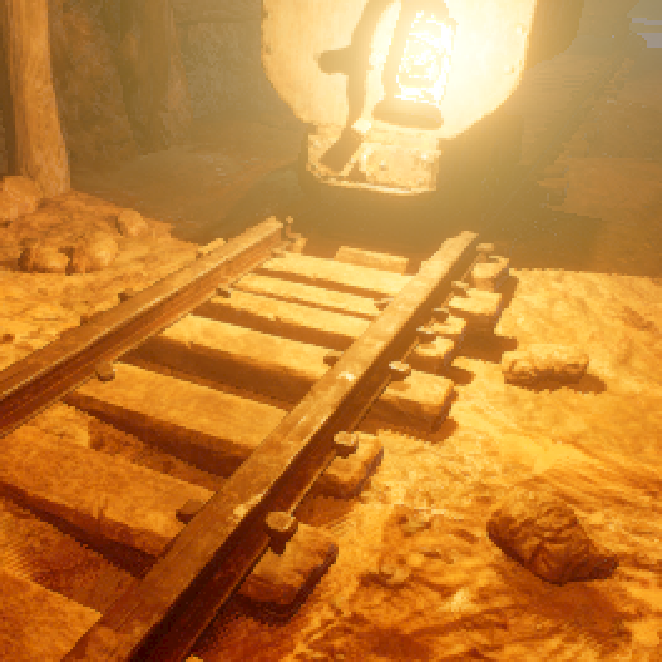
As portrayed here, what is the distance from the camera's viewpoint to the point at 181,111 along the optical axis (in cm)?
543

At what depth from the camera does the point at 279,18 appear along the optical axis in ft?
10.2

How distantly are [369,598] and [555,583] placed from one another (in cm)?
35

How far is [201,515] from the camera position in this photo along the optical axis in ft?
5.01

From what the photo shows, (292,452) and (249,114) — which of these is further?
(249,114)

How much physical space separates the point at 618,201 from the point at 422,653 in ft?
12.9

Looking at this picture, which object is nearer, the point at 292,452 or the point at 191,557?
the point at 191,557

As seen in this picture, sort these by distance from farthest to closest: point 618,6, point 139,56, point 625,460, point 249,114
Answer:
point 618,6
point 249,114
point 139,56
point 625,460

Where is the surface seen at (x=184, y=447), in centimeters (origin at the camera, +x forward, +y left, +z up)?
(198, 38, -29)

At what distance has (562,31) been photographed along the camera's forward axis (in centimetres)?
372

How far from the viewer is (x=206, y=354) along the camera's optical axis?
2.41 meters

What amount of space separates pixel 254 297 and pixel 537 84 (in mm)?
6757

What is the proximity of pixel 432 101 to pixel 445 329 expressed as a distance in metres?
0.76

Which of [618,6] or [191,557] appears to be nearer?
[191,557]

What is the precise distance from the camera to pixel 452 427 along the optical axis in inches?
91.9

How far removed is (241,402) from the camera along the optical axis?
6.99 feet

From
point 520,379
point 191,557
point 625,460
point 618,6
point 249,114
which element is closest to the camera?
point 191,557

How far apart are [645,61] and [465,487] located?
1375 centimetres

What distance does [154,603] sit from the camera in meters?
1.30

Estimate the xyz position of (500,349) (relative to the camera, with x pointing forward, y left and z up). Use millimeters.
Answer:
(3043, -580, -68)

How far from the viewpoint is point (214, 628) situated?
1.51 metres

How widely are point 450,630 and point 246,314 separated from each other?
56.1 inches

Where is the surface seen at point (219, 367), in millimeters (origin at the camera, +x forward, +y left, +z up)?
(2412, 352, -111)
